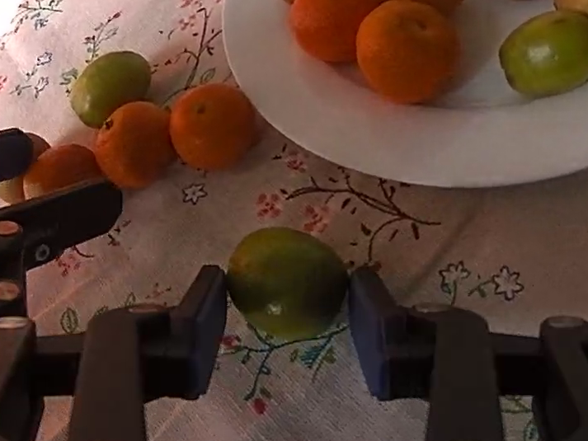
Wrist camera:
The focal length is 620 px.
1. width of the orange near (409, 49) less than 6.1 cm? Answer in JSON.
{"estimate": true}
2. State which way the orange near (409, 49) must move sideways for it to be horizontally centred in the photo. Answer in JSON.
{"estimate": "left"}
